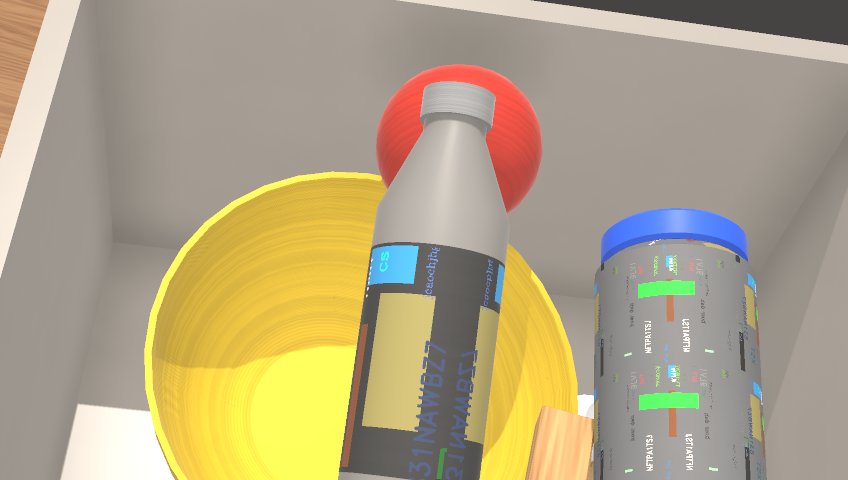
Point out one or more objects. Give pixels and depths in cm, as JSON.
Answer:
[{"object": "bottle", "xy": [431, 303], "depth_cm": 48.2}]

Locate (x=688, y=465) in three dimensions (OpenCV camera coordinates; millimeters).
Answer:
(105, 89, 504)

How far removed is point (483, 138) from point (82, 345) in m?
0.278

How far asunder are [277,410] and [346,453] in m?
0.135

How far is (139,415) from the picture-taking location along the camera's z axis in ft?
2.235

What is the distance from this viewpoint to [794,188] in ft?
2.240

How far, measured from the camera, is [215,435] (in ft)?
1.934

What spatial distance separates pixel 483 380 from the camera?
1.605ft

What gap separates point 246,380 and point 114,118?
15.7 cm

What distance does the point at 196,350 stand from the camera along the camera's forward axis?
0.590 metres

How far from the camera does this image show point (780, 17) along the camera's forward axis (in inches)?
48.01

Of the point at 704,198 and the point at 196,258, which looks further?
the point at 704,198

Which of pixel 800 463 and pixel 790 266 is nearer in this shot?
pixel 800 463

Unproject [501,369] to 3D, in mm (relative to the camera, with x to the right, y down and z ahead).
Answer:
(38, 63, 624)

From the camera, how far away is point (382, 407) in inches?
18.76

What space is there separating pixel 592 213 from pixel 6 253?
34.1cm

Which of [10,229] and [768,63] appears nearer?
[10,229]

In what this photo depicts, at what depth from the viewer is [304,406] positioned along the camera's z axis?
2.028 ft
